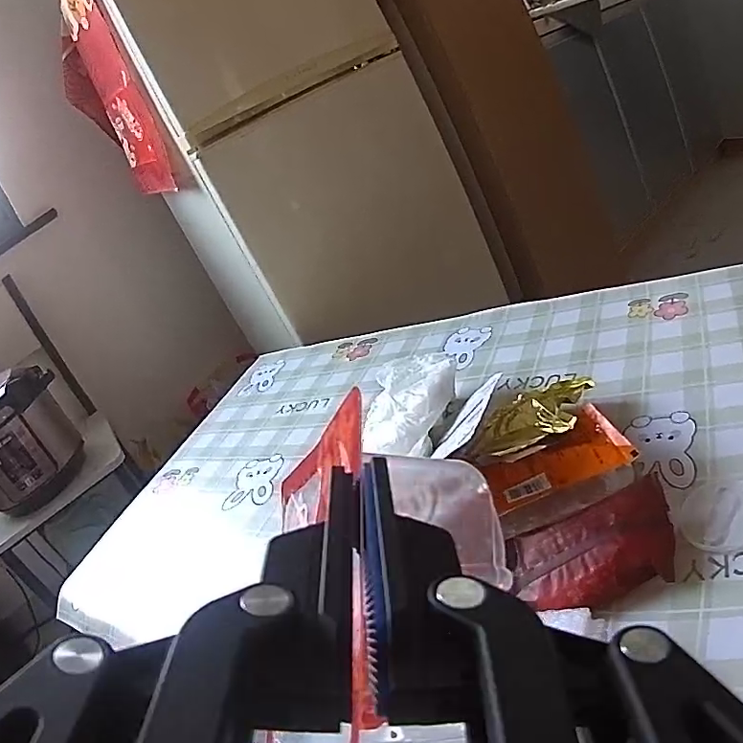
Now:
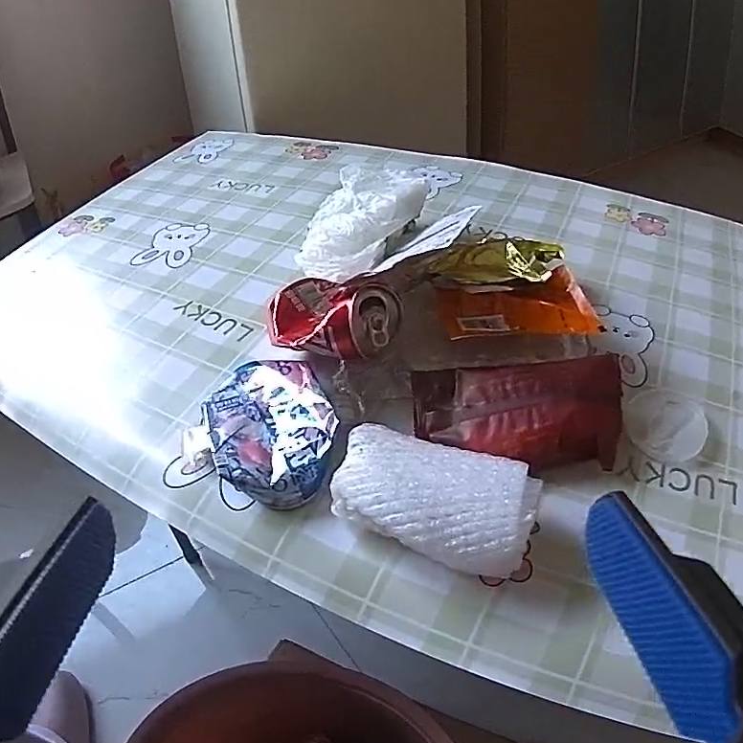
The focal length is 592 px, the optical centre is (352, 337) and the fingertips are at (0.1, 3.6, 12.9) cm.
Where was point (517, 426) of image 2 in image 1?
[575, 575]
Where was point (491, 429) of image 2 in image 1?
[554, 584]
